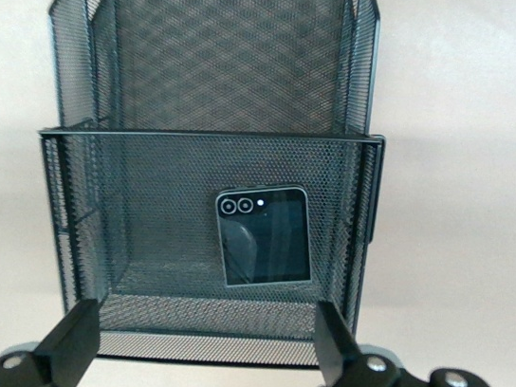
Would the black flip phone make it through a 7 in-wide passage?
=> Yes.
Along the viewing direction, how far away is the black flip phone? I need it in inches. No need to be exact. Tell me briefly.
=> It's roughly 11 in from the lens.
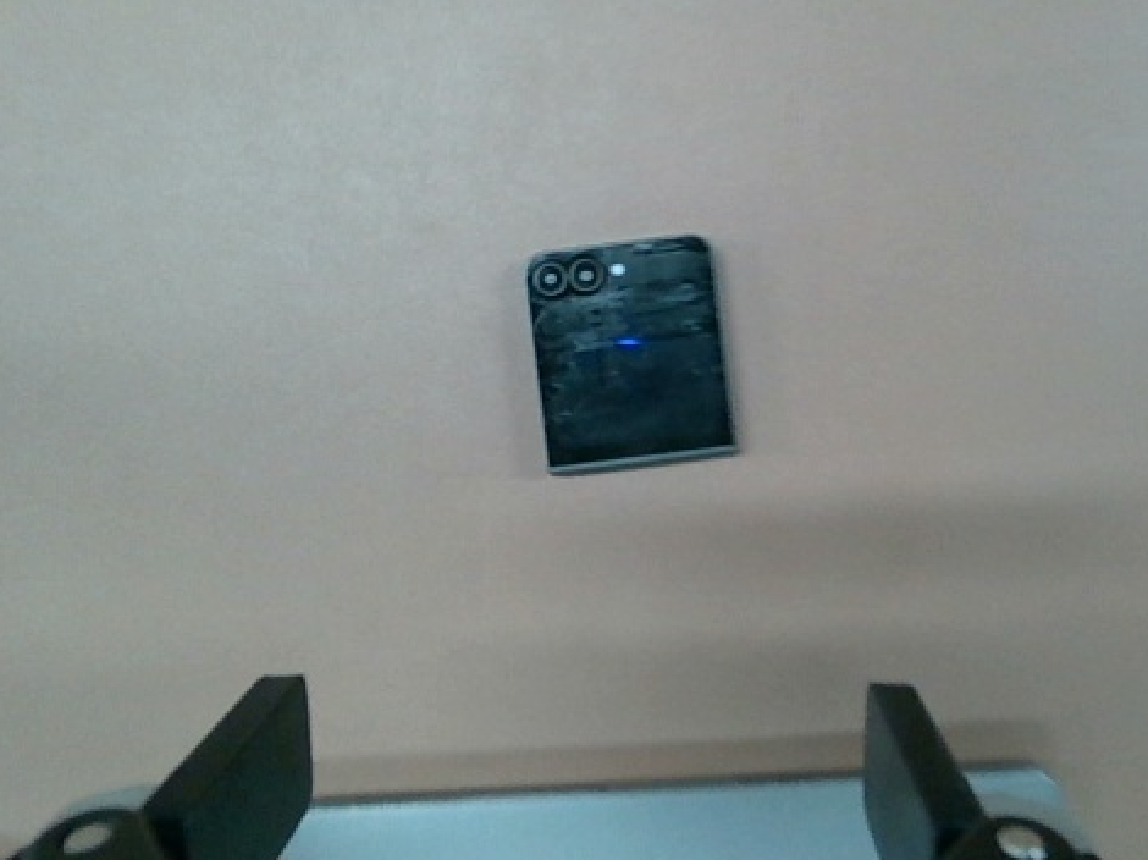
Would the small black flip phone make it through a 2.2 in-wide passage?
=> No.
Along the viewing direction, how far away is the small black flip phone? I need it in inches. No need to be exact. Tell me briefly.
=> It's roughly 14 in from the lens.
